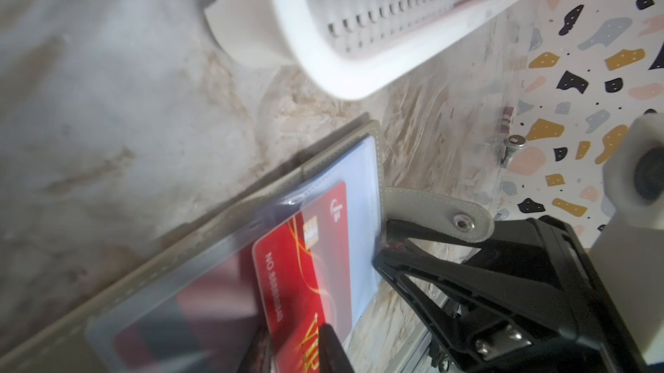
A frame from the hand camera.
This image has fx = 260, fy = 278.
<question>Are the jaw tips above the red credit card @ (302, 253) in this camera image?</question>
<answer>no</answer>
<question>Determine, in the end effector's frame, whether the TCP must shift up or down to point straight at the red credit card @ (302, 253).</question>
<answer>up</answer>
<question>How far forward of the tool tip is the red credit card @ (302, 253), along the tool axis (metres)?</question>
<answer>0.018 m</answer>
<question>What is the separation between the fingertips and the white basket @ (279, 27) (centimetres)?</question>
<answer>9.3 cm</answer>
